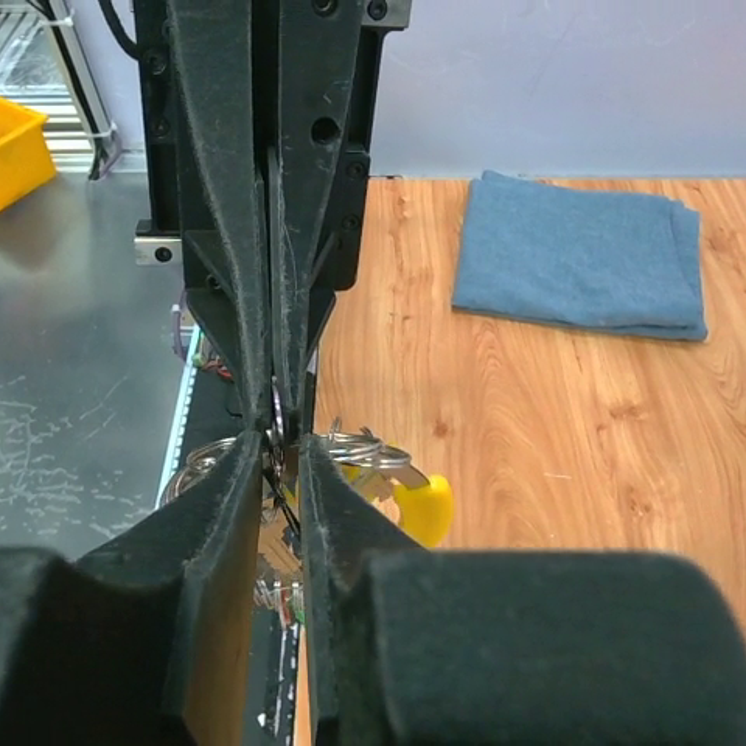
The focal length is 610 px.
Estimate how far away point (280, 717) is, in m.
0.427
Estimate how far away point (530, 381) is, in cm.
57.0
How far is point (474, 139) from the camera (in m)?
0.754
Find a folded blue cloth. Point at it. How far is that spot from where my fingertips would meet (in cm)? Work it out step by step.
Where the fingertips would meet: pixel (279, 448), depth ≈ 14.9 cm
Folded blue cloth: pixel (583, 250), depth ≈ 63.5 cm
Forward = object depth - fingertip depth = 63.5 - 14.9 = 48.6 cm
Right of the fingertips ≈ 29.9 cm
Down from the fingertips ≈ -14.4 cm
Distance = √(forward² + right² + down²) = √(48.6² + 29.9² + (-14.4)²) = 58.9 cm
